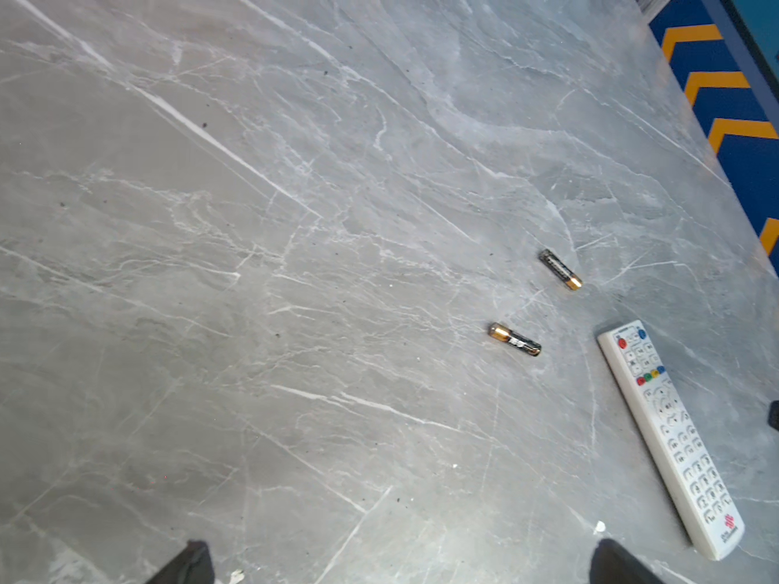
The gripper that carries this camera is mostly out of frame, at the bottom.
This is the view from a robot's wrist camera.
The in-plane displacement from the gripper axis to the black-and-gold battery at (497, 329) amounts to 2.9 inches right and 1.5 inches down.
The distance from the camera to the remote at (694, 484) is 12.2 inches.
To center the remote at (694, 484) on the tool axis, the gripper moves 9.2 inches right and 5.8 inches down.
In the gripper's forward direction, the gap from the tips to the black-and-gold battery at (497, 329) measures 8.0 inches.
